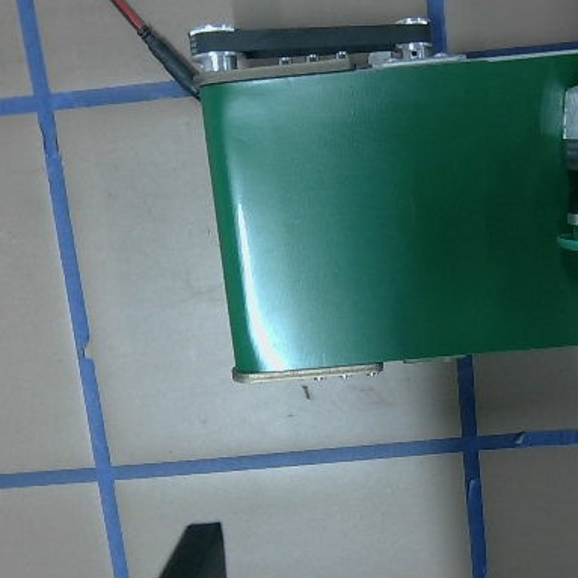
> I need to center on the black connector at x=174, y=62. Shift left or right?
left
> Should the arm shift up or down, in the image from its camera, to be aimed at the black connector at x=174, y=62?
up
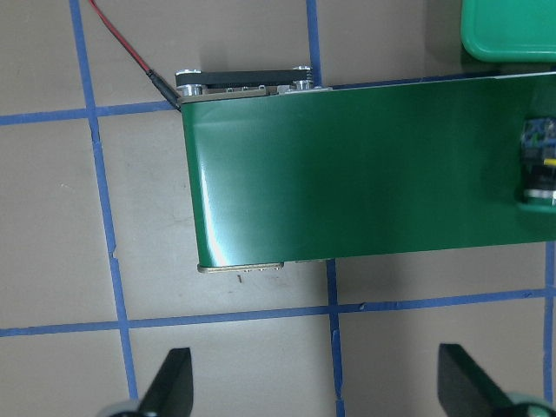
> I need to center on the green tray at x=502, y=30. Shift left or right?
right
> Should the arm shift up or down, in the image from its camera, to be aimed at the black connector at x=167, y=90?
up
